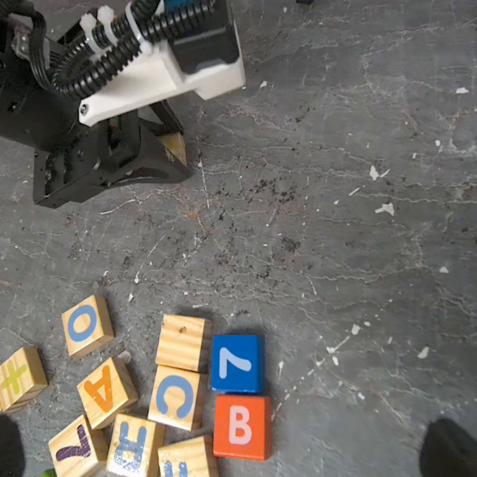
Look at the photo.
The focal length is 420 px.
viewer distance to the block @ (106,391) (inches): 11
